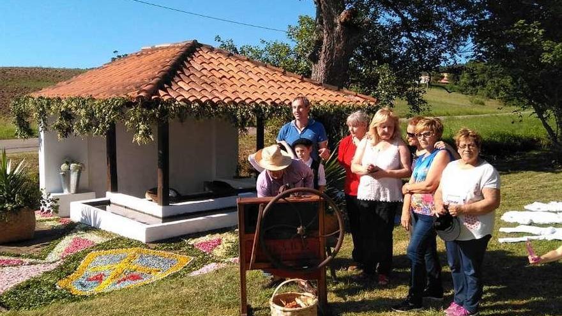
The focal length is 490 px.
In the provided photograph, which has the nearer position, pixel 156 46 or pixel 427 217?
pixel 427 217

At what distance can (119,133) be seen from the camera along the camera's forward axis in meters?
10.4

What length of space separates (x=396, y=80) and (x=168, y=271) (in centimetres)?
1171

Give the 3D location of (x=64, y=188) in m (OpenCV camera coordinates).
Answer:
(-4.60, 0.64, 10.34)

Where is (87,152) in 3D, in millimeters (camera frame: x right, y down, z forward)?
(-4217, -125, 10633)

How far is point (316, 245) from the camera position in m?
3.90

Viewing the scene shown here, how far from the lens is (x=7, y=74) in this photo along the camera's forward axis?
2078 inches

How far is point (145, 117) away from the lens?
7305 mm

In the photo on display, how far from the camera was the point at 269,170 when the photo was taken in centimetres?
421

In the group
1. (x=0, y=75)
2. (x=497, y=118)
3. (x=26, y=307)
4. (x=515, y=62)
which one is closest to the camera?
(x=26, y=307)

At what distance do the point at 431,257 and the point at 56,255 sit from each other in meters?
5.49

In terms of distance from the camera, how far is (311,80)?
34.7 ft

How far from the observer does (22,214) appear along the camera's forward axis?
26.3 ft

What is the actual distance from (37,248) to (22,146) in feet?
51.3

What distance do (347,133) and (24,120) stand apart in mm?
7371

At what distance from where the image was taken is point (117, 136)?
33.9 ft

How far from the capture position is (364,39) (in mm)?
15883

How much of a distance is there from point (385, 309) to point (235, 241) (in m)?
3.52

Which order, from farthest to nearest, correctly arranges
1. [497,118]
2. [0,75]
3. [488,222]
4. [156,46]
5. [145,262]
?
[0,75], [497,118], [156,46], [145,262], [488,222]

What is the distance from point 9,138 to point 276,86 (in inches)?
815

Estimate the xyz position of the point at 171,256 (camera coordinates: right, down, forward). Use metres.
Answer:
(-1.49, 1.35, 6.62)

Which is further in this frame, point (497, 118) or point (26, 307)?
point (497, 118)

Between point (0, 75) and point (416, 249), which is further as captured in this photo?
point (0, 75)
